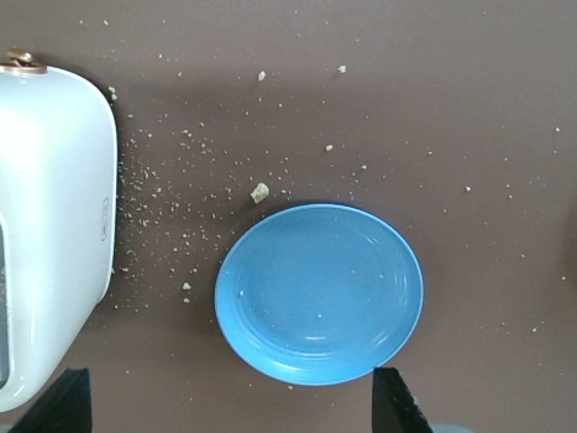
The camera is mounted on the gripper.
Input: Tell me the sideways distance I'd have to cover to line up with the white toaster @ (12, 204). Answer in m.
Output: 0.14 metres to the left
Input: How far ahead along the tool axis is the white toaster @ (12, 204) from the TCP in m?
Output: 0.12 metres
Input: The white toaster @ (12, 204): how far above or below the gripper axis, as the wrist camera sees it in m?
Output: 0.05 metres up
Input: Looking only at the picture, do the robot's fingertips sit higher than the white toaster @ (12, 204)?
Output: no
